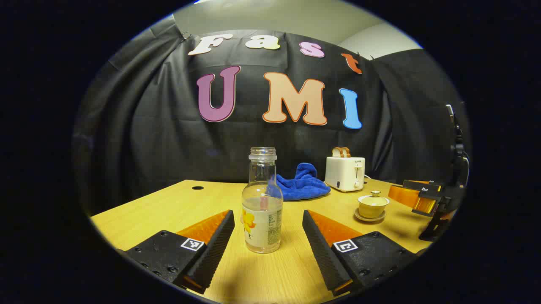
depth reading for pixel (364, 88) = 65.9 cm
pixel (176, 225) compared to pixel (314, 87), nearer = pixel (176, 225)
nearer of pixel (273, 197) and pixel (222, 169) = pixel (273, 197)
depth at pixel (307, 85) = 62.1 cm
